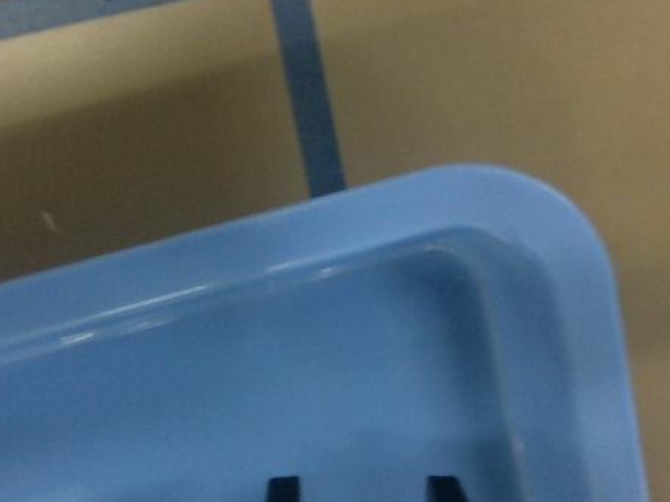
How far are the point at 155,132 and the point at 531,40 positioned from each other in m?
0.10

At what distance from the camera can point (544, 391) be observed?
18.6 centimetres

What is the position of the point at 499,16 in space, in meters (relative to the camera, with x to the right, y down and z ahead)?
(0.042, -0.060, 0.180)

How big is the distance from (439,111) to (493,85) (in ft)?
0.05

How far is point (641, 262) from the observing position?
19.5 centimetres

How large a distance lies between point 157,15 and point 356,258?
8.1 centimetres

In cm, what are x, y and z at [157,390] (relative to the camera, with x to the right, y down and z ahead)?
(-5.1, 4.0, 19.1)

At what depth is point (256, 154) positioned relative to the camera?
7.16 inches

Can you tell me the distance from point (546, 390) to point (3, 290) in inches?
5.59

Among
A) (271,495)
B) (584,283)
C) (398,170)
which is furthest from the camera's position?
(398,170)

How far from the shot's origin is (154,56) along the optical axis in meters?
0.17

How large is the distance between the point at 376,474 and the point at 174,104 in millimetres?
121

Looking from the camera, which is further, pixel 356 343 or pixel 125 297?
pixel 356 343

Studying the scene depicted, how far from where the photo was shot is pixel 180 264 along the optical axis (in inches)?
6.39

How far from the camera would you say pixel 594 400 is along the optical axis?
171 mm

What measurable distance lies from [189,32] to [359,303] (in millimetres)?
85

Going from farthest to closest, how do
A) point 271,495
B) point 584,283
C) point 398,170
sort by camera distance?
1. point 398,170
2. point 584,283
3. point 271,495

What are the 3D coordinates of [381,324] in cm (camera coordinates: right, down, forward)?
(1.3, 2.1, 19.2)

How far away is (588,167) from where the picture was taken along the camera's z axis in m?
0.19

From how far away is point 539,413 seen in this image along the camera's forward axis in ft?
0.63

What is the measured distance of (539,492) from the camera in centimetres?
20.4

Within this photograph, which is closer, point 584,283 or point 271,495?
point 271,495

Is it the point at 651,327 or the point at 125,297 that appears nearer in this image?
the point at 125,297
